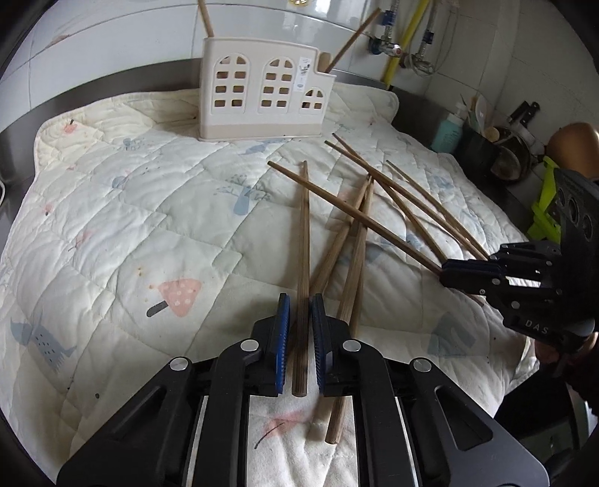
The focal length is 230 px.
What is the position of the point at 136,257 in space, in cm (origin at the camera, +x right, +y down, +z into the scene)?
(-11.3, 1.1, 12.9)

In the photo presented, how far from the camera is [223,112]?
0.815 ft

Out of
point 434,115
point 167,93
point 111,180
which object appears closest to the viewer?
point 111,180

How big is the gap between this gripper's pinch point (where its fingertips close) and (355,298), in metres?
0.04

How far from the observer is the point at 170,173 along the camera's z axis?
202 millimetres

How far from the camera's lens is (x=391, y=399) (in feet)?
0.17

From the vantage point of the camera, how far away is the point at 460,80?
41.7 centimetres

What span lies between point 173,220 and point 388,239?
6.93 inches

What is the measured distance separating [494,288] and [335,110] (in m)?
0.44

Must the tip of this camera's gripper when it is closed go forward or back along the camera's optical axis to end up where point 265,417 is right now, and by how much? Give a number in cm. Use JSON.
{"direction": "back", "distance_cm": 4.4}

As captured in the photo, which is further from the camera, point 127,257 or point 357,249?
point 357,249

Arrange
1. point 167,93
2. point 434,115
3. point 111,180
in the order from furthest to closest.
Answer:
1. point 434,115
2. point 167,93
3. point 111,180

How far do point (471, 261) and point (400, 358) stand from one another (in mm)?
105

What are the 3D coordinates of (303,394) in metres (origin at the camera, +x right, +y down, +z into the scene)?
(0.001, 0.073, 0.094)

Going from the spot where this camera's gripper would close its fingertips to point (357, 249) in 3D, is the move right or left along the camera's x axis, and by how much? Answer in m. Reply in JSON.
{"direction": "right", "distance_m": 0.043}

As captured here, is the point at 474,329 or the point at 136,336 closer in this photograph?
the point at 136,336

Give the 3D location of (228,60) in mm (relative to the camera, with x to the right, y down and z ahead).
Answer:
(-85, -214, 199)

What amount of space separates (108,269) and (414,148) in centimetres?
52.9

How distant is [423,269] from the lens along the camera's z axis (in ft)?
0.58

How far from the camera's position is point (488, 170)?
422 millimetres

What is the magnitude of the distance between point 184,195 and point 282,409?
180 mm

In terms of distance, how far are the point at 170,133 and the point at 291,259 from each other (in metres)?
0.28

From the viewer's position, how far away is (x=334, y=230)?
18.8 centimetres

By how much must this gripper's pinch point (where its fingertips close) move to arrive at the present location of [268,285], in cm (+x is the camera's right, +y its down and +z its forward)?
(-2.0, -0.8, 0.9)

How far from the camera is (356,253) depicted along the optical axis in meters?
0.17

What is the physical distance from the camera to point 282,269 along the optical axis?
5.93 inches
